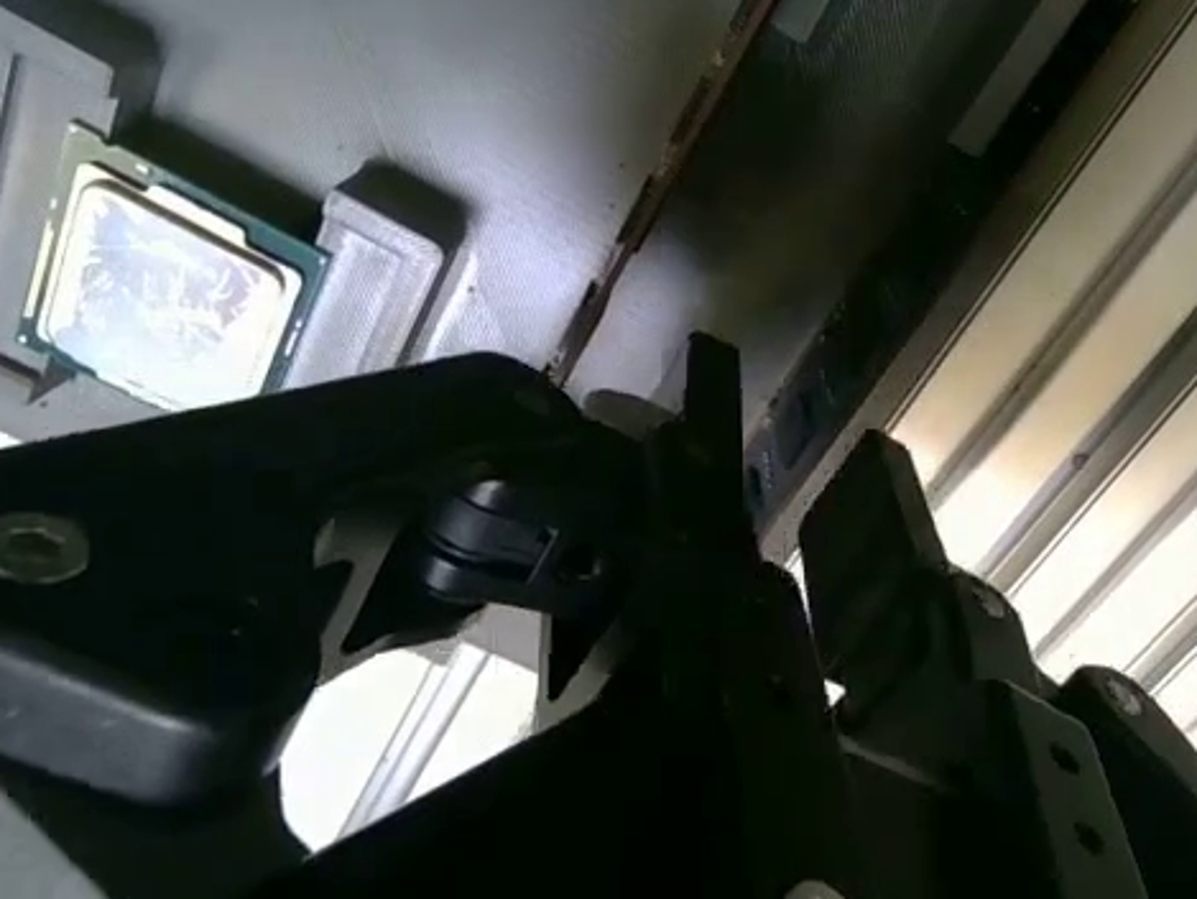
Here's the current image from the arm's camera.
> narrower than 5cm, the square silver processor chip at pixel (162, 302)?
yes
> distance from camera to the square silver processor chip at pixel (162, 302)? Answer in a sentence.
I'd estimate 14.5cm.
